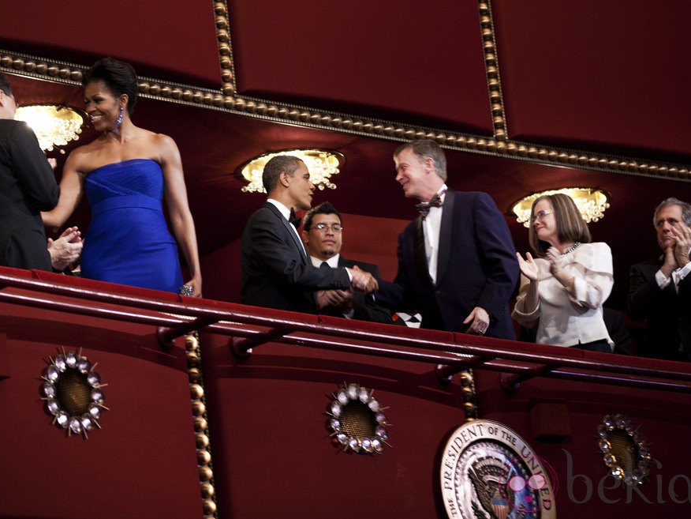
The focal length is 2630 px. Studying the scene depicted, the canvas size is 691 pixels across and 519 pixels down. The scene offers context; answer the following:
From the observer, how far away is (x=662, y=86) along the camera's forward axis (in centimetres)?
1460

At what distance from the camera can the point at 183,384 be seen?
29.3ft

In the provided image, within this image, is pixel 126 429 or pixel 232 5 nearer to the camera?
pixel 126 429

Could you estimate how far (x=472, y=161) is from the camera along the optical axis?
13.9 m

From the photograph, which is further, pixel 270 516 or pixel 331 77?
pixel 331 77

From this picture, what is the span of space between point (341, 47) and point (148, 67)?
143cm

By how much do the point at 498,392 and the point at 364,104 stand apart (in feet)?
10.6

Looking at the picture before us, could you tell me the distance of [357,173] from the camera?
14188 millimetres

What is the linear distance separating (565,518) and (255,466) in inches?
61.1

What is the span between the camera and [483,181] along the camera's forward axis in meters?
14.6

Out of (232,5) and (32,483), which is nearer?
(32,483)

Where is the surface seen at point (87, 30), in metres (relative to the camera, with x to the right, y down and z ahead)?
(-1.14, -1.02, 11.68)

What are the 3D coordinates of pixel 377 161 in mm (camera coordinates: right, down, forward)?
(168, -515, 13861)

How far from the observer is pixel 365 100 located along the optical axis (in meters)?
13.0

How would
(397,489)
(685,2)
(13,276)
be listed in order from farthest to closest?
(685,2) → (397,489) → (13,276)

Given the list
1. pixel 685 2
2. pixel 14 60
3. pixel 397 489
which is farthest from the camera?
pixel 685 2

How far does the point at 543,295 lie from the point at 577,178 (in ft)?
11.8

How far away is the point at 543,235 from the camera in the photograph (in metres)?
11.4

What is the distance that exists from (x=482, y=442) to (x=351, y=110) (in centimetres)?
371

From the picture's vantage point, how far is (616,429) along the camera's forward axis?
10421 mm

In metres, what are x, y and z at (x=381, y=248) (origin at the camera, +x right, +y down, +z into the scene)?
(0.21, -0.06, 15.41)

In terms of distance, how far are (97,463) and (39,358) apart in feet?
1.26

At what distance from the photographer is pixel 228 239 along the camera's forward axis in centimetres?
1571
